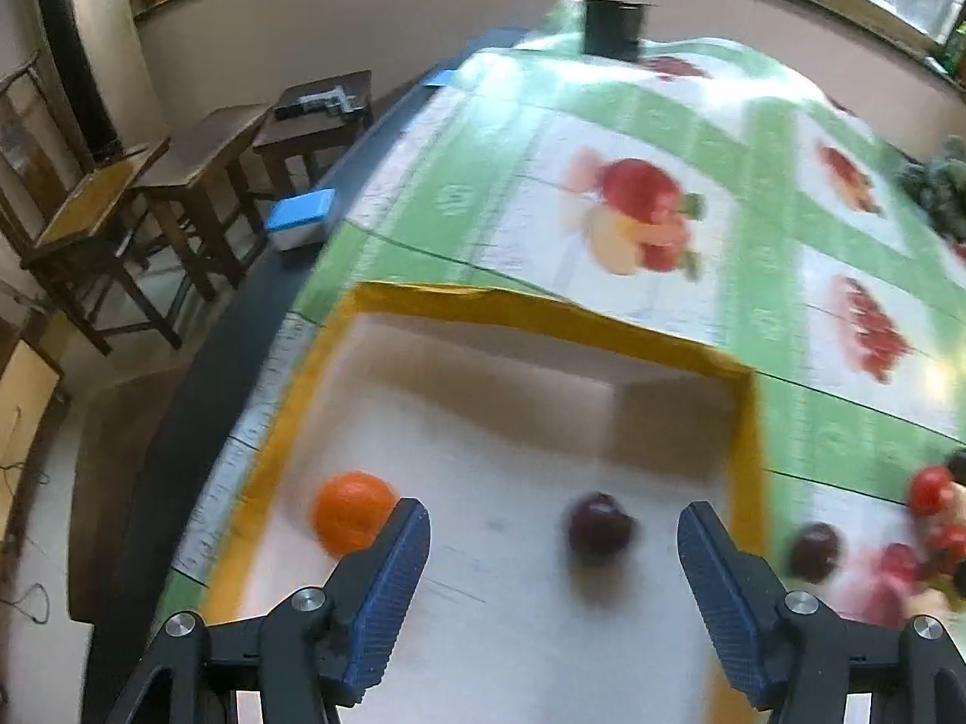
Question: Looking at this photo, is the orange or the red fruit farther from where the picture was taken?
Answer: red fruit

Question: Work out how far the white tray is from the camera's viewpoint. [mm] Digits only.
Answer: 204

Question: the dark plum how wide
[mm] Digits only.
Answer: 26

